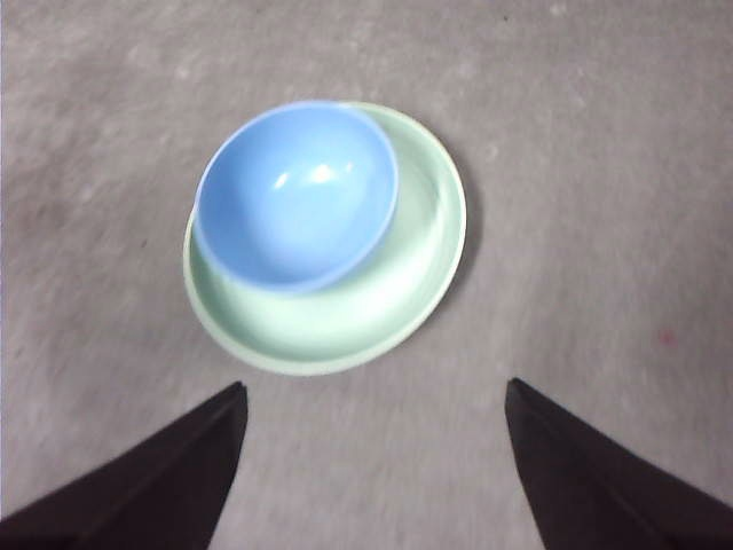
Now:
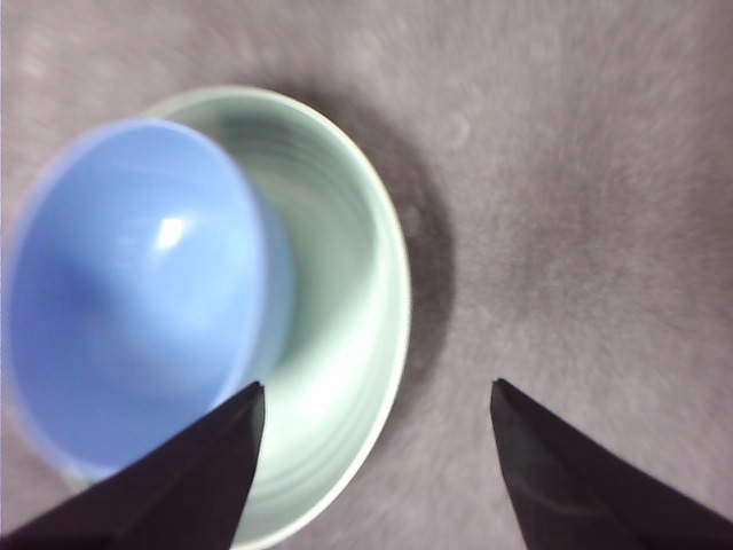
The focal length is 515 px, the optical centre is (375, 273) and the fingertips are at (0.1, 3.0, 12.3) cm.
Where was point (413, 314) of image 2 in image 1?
[462, 251]
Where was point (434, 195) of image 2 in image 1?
[473, 185]
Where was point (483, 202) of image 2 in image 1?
[503, 192]
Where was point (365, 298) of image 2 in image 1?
[425, 237]
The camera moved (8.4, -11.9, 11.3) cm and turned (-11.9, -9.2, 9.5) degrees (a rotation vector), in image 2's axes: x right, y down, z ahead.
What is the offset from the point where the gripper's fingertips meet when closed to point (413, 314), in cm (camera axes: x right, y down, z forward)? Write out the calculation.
Same point in image 1: (462, 251)
Lens distortion: small
With the camera's turn undone = (462, 251) rotated by (11.9, 9.2, -9.5) degrees = (540, 116)
Disparity in y = 116 - 314 = -198 px
Pixels from centre = 116 - 273 = -157 px
Depth = (focal length · move down - pixels from centre · move ahead) / disparity = (515 · (-11.9) - (-157) · 11.3) / (-198) = (-6128.5 - (-1774.1)) / (-198) = -4354.4 / (-198) = 22.0 cm
Right of the camera = (x - centre x) · depth / focal length = (413 - 375) · 22.0 / 515 = 1.6 cm
Down from the camera = (y - centre y) · depth / focal length = (314 - 273) · 22.0 / 515 = 1.8 cm
Offset = (right, down, depth) - fingertips = (1.6, 1.8, 22.0) - (0.1, 3.0, 12.3) = (1.5, -1.2, 9.7) cm
Between the fingers? no
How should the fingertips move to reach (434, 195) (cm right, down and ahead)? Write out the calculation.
Same point in image 1: (473, 185)
Lens distortion: small
With the camera's turn undone = (473, 185) rotated by (11.9, 9.2, -9.5) degrees = (544, 38)
Disparity in y = 38 - 195 = -157 px
Pixels from centre = 38 - 273 = -235 px
Depth = (focal length · move down - pixels from centre · move ahead) / disparity = (515 · (-11.9) - (-235) · 11.3) / (-157) = (-6128.5 - (-2655.5)) / (-157) = -3473 / (-157) = 22.1 cm
Right of the camera = (x - centre x) · depth / focal length = (434 - 375) · 22.1 / 515 = 2.5 cm
Down from the camera = (y - centre y) · depth / focal length = (195 - 273) · 22.1 / 515 = -3.3 cm
Offset = (right, down, depth) - fingertips = (2.5, -3.3, 22.1) - (0.1, 3.0, 12.3) = (2.4, -6.3, 9.8) cm
Between the fingers? no
